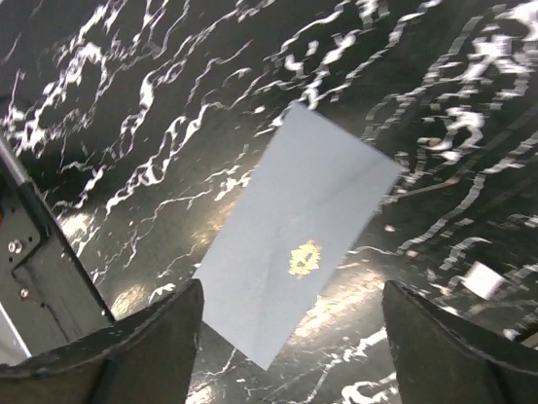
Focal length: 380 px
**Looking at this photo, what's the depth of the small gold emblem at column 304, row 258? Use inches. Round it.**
~13 inches

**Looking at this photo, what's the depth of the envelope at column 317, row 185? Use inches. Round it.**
~13 inches

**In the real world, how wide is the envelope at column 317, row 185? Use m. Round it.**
~0.11 meters

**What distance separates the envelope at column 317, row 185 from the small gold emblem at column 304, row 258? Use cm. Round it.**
~6 centimeters

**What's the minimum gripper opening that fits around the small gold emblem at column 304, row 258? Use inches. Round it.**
~1 inch

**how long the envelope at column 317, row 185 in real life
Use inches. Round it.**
~9 inches

